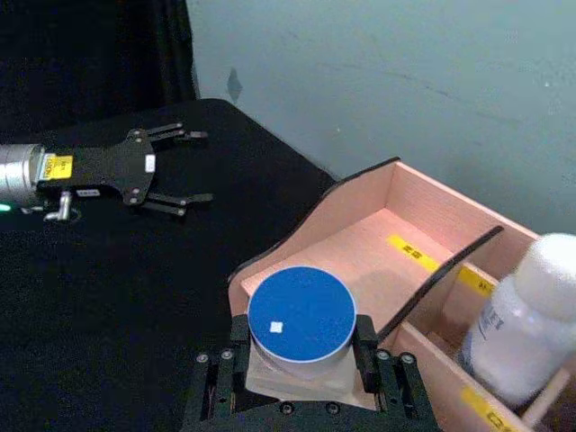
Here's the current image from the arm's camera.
For the log: distance between the black divider wall at 433,279 and the spot at 288,236? Between the black divider wall at 433,279 and the spot at 288,236, the distance is 11.6cm.
Estimate the distance between the camera and the black divider wall at 433,279. From the lens, the black divider wall at 433,279 is about 23.4cm away.
Is the gap between the camera and the spot at 288,236 smaller than 70cm? yep
What distance separates the spot at 544,167 from the camera? Along the camera's viewing axis, the spot at 544,167 is 30.4cm out.
distance camera the spot at 26,199 The depth of the spot at 26,199 is 30.4cm.
